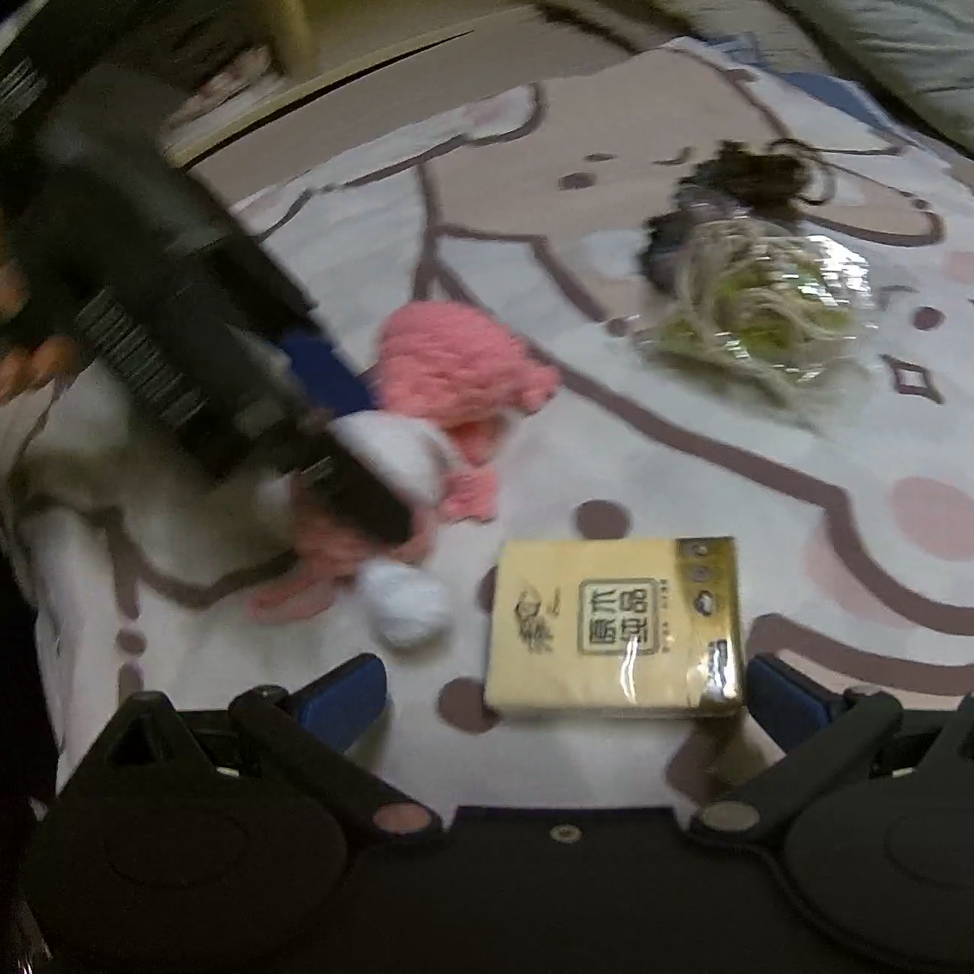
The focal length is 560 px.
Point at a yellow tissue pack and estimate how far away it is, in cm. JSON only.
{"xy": [626, 627], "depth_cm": 15.8}
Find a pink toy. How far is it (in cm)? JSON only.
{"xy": [455, 370], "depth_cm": 18.9}
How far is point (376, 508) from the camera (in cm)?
13.9
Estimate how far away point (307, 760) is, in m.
0.064
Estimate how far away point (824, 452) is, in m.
0.211
